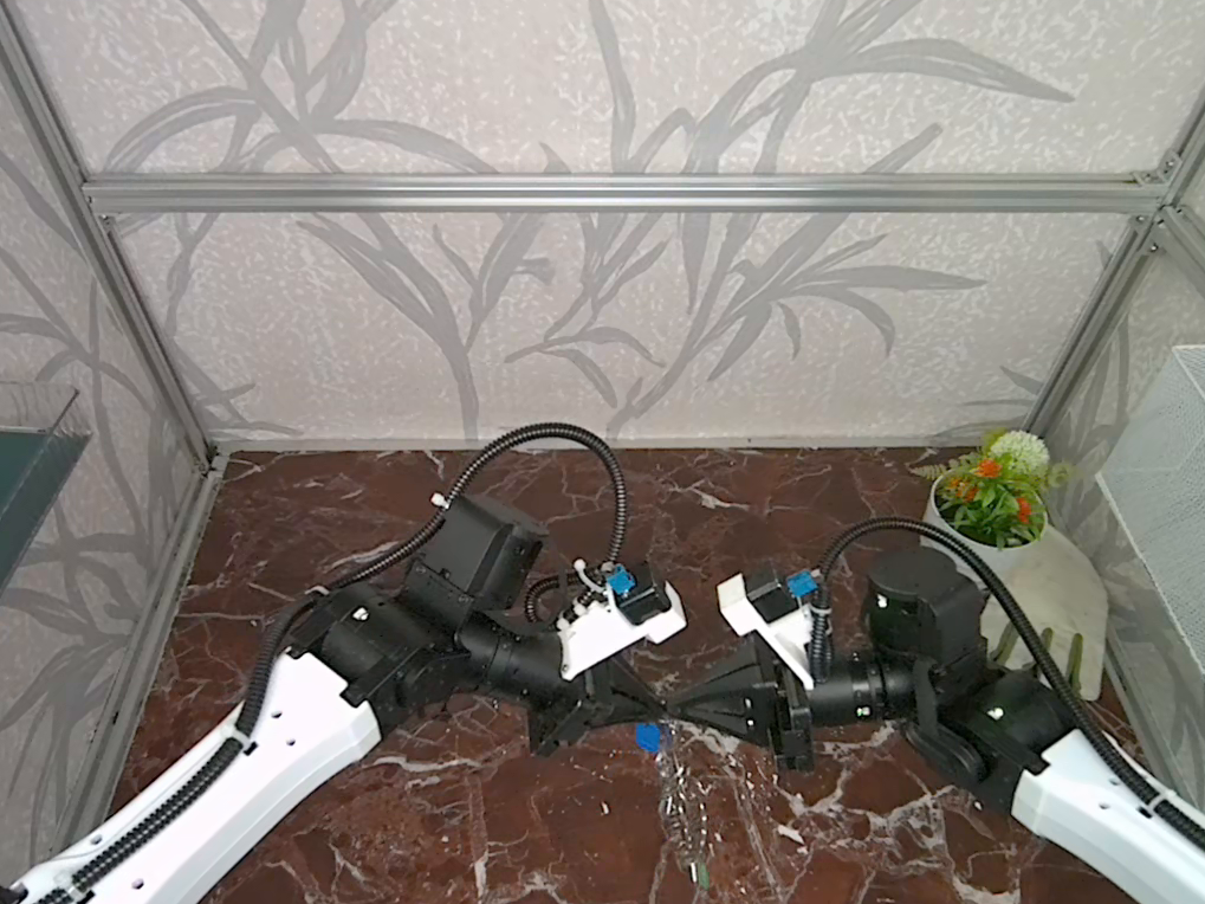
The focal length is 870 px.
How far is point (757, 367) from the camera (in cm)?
119.5
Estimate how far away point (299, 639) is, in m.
0.50
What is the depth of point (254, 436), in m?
1.28
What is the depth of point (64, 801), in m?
0.96
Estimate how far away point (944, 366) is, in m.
1.19
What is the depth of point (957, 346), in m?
1.17
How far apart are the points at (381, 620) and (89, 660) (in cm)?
69.0
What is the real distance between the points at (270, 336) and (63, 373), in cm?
25.3
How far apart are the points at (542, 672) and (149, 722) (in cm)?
59.7
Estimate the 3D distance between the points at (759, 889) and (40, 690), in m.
0.78
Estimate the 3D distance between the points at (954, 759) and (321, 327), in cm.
90.9
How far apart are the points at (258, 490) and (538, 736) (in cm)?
74.3
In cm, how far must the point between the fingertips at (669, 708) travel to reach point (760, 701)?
7.4
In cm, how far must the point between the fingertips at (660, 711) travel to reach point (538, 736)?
10.7
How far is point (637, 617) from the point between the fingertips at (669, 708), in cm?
11.6
